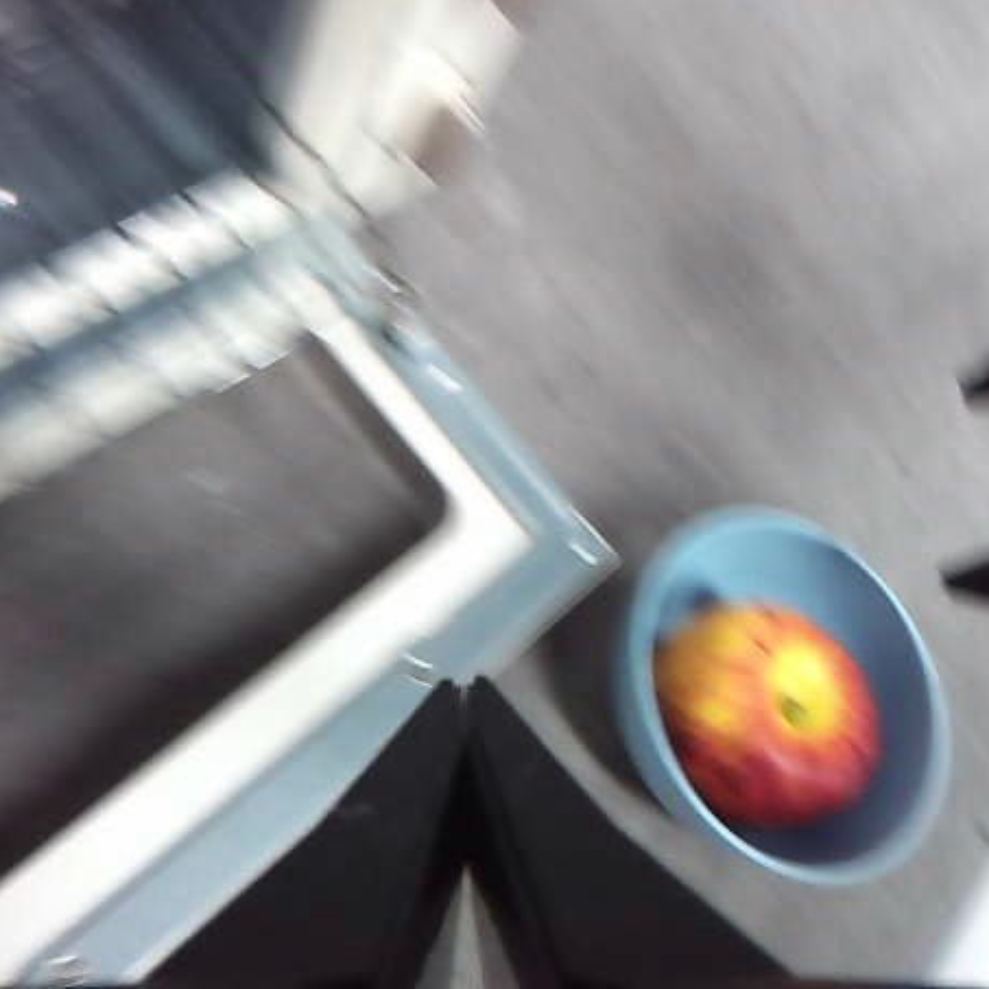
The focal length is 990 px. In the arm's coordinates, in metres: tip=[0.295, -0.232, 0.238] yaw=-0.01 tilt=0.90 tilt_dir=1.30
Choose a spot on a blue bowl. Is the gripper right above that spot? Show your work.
Blue bowl: pixel (739, 553)
Going straight down, the gripper lands at: (253, 886)
Offset right in the image ~ 0.164 m
Offset up in the image ~ 0.116 m
Image right, in the arm's axes = (cos(yaw), sin(yaw)) = (cos(-0.01), sin(-0.01)) = (1.000, -0.010)
Image up, in the arm's axes = (-sin(yaw), cos(yaw)) = (0.010, 1.000)
Move = offset right * image right + offset up * image up = 0.164 * (1.000, -0.010) + 0.116 * (0.010, 1.000) = (0.165, 0.114) m
Target = tip + move = (0.295, -0.232) + (0.165, 0.114) = (0.460, -0.118) m
Length of the move = sqrt(0.165**2 + 0.114**2) = 0.201 m
Lined up (within 0.02 m)? 0.201 >= 0.02, so no
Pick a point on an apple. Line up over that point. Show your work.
Apple: pixel (767, 706)
Going straight down, the gripper lands at: (253, 886)
Offset right in the image ~ 0.151 m
Offset up in the image ~ 0.053 m
Image right, in the arm's axes = (cos(yaw), sin(yaw)) = (cos(-0.01), sin(-0.01)) = (1.000, -0.010)
Image up, in the arm's axes = (-sin(yaw), cos(yaw)) = (0.010, 1.000)
Move = offset right * image right + offset up * image up = 0.151 * (1.000, -0.010) + 0.053 * (0.010, 1.000) = (0.152, 0.051) m
Target = tip + move = (0.295, -0.232) + (0.152, 0.051) = (0.447, -0.181) m
Length of the move = sqrt(0.152**2 + 0.051**2) = 0.160 m
Lined up before moving (within 0.02 m)? 0.160 >= 0.02, so no
